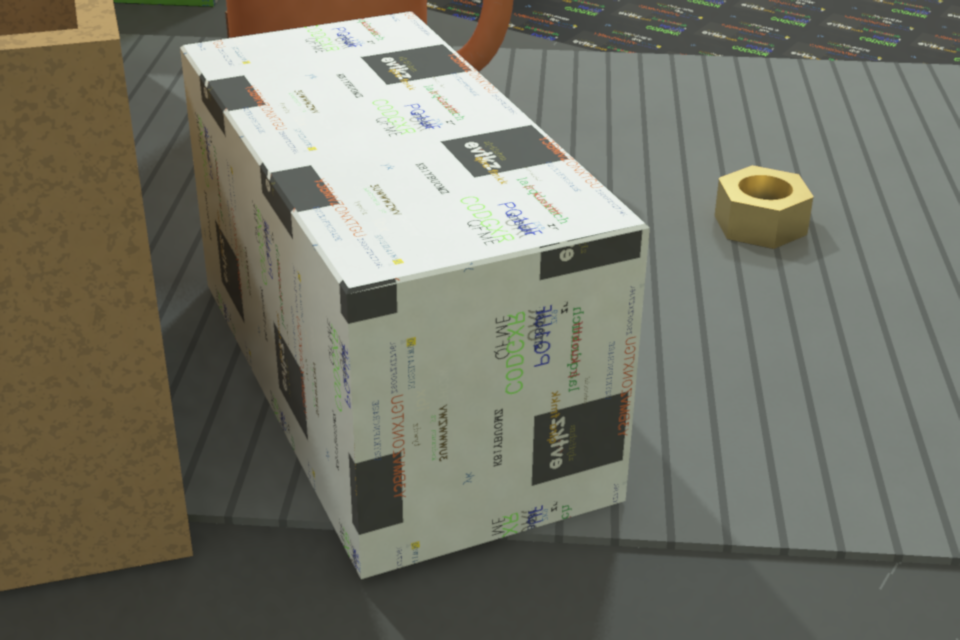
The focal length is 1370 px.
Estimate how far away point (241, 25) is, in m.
0.46
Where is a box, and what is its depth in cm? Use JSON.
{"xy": [416, 284], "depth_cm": 26.1}
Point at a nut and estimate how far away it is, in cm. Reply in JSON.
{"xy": [763, 207], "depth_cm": 41.1}
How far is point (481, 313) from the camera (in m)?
0.27
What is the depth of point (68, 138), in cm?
24.3
